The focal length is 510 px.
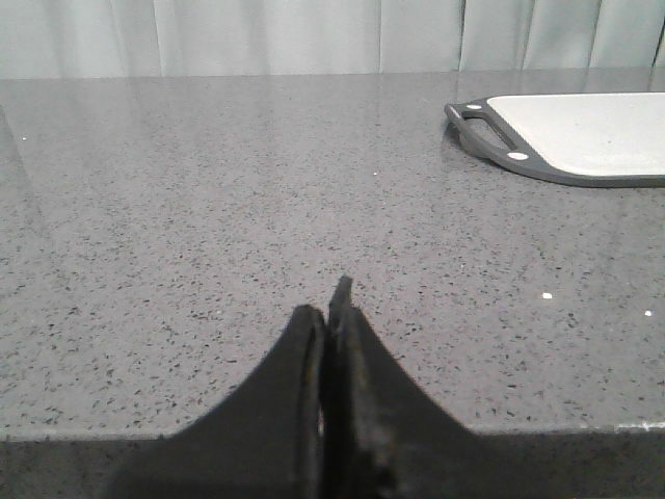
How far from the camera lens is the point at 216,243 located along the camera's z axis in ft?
0.999

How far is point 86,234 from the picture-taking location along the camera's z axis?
31.9cm

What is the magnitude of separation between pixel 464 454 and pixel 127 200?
34.5 centimetres

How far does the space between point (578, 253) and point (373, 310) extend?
0.417 feet

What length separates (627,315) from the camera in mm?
236

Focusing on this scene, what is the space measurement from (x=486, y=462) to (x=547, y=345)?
173 millimetres

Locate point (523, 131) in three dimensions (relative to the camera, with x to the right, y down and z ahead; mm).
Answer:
(171, -86, 462)

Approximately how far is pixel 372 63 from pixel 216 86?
0.739ft

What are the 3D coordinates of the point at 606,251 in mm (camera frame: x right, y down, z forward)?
(152, 14, 287)

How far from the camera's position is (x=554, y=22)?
719 mm

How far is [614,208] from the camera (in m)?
0.335

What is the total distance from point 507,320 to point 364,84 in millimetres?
511

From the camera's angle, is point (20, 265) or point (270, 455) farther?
point (20, 265)

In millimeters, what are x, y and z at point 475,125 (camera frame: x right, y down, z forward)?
(139, -99, 500)

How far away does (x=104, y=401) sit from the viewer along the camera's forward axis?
0.644 feet

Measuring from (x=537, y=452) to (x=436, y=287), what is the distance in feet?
0.306

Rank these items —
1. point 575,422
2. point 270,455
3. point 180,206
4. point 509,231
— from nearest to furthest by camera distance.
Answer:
point 270,455 < point 575,422 < point 509,231 < point 180,206

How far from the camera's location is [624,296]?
24.8 cm

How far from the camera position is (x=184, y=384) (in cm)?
20.4

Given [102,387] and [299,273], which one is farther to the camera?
[299,273]

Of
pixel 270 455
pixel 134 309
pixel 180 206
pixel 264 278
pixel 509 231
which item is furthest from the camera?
pixel 180 206

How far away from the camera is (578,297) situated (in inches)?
9.77
